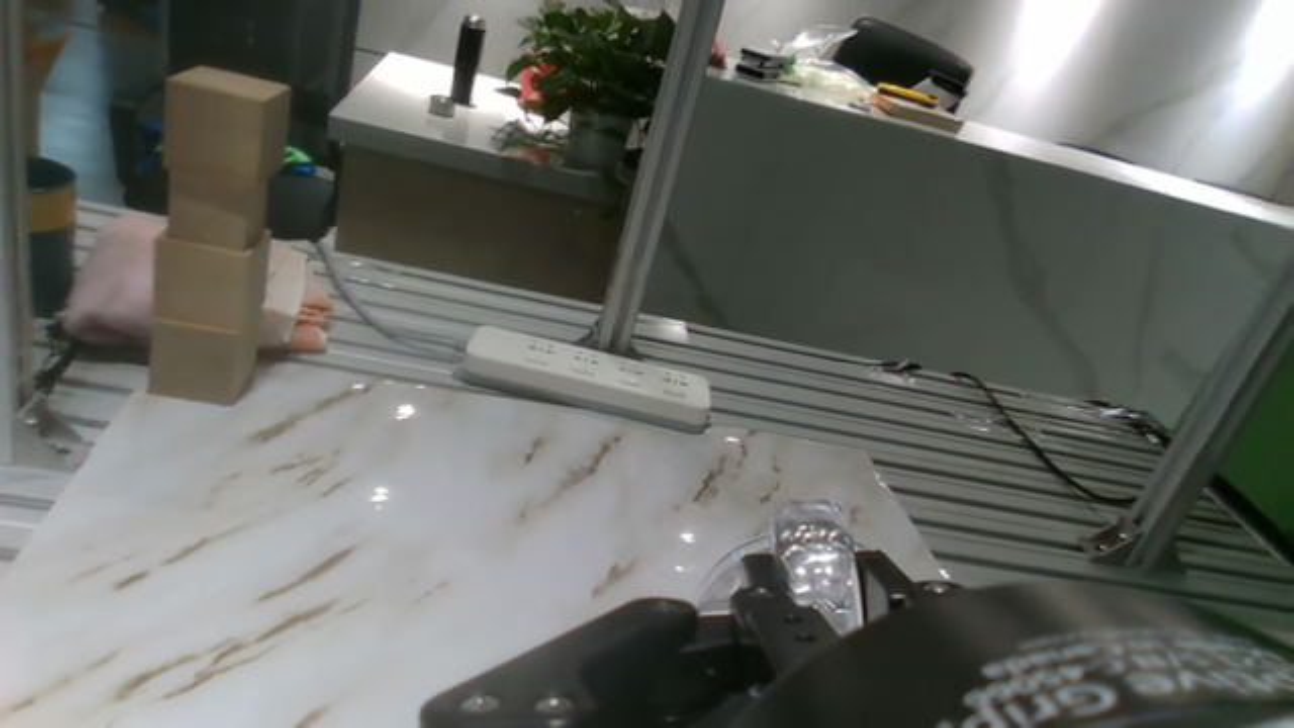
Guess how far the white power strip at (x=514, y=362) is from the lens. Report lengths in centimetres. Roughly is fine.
Around 80 centimetres
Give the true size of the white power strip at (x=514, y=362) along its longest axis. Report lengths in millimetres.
Around 219 millimetres
